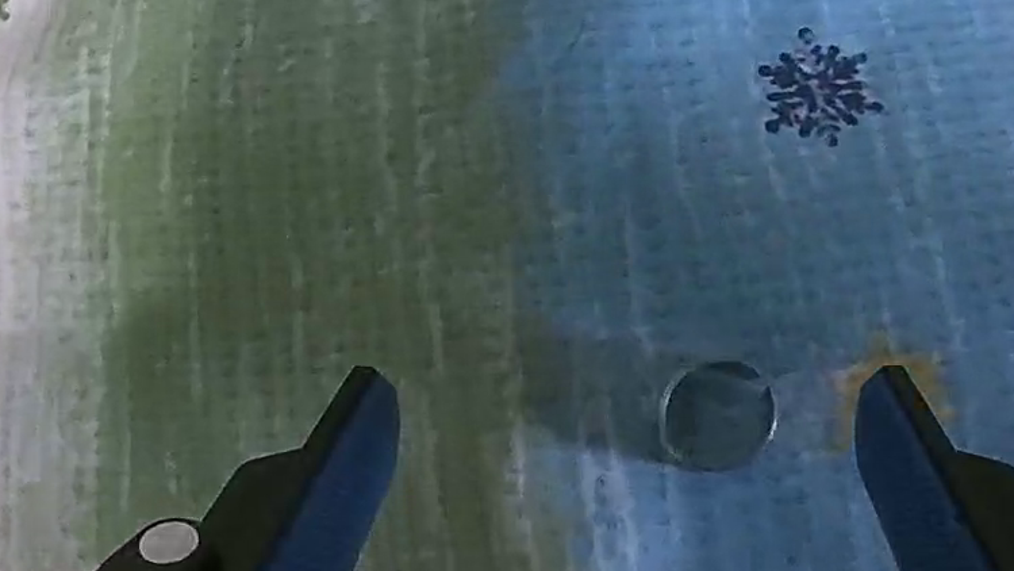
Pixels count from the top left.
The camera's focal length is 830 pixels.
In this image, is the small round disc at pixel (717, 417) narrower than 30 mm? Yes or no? Yes.
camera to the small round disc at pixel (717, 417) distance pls 0.132 m.
